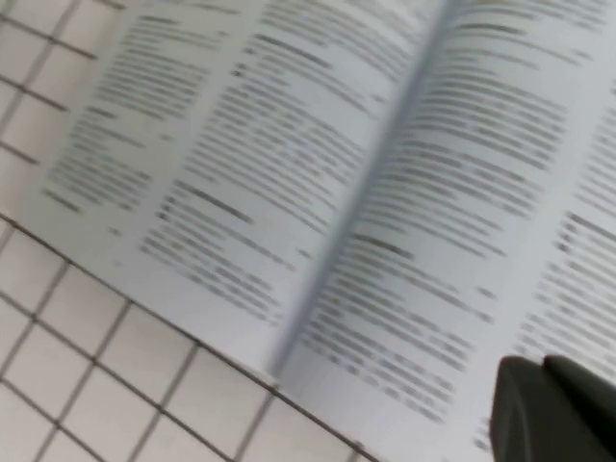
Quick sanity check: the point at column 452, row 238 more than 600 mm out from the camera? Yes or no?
no
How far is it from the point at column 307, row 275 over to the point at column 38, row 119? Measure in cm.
I'd say 22.3 cm.
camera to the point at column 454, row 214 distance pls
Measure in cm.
Depth: 29.4 cm.
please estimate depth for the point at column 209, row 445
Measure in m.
It's about 0.305 m away.
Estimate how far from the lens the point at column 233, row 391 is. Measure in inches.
The point at column 233, row 391 sits about 12.2 in away.
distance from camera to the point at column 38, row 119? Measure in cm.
Estimated at 39.3 cm.
